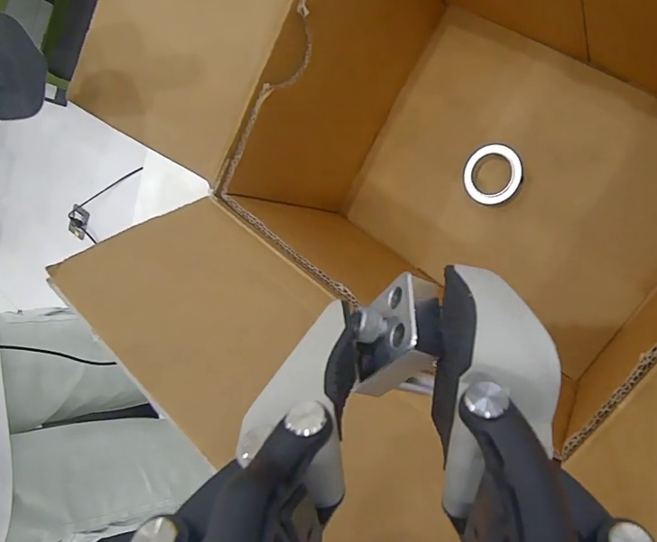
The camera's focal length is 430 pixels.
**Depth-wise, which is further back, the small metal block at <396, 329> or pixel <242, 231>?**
Pixel <242, 231>.

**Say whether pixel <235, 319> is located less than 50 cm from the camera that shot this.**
Yes.

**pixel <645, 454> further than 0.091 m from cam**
Yes.

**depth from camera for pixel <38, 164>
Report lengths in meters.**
2.171 m.

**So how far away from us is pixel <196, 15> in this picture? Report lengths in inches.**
12.4 in.

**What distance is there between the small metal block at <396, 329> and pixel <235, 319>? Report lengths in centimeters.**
17.4 cm.

